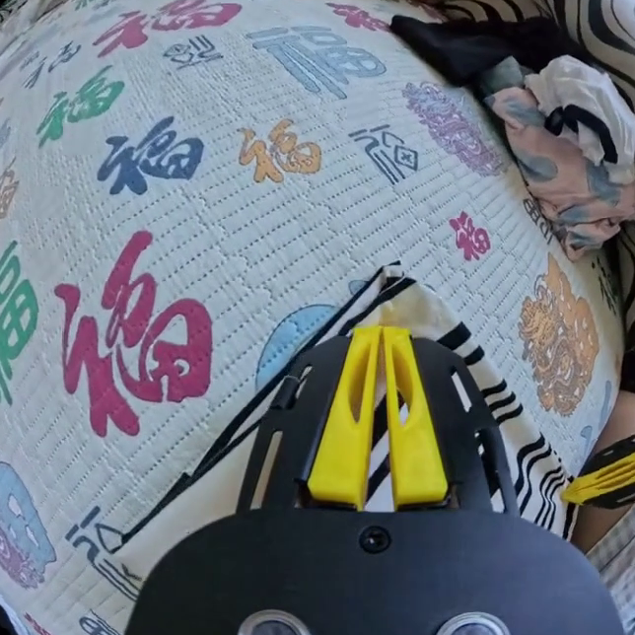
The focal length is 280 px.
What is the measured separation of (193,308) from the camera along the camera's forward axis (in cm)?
14.1

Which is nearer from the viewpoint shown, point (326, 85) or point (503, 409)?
point (503, 409)

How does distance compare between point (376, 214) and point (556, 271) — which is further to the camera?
point (556, 271)

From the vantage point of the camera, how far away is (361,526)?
0.153ft

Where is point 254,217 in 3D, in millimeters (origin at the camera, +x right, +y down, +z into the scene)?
(-38, -58, 157)

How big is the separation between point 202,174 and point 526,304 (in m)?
0.269

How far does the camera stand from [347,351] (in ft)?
0.340

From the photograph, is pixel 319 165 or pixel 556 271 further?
pixel 556 271

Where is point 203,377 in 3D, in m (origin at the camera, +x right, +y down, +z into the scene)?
(-0.059, 0.029, 0.136)

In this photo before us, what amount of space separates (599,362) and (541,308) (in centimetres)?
13.8

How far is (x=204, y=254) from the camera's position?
0.484 ft

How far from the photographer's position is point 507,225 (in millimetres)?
209

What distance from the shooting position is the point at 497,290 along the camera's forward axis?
190mm

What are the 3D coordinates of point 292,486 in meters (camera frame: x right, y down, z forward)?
(-0.008, 0.042, 0.063)

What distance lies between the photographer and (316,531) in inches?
1.86

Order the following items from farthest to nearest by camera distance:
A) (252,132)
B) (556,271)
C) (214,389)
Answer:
(556,271)
(252,132)
(214,389)

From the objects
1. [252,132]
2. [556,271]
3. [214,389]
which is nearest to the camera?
[214,389]

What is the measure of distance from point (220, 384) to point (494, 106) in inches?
15.61

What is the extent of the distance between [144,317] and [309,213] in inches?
4.36

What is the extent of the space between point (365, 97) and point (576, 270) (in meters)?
0.308

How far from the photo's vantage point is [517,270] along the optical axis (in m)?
0.200

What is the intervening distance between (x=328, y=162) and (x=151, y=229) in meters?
0.121

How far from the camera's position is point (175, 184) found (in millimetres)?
150
